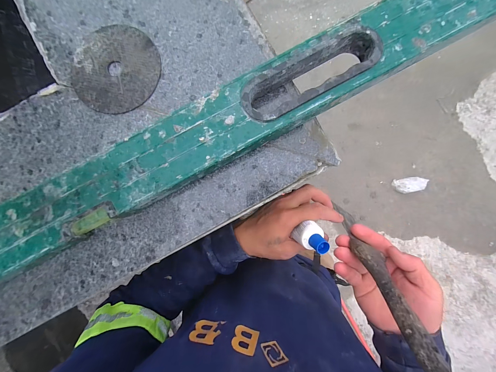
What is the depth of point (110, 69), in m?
0.213
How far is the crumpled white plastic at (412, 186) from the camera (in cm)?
131.5
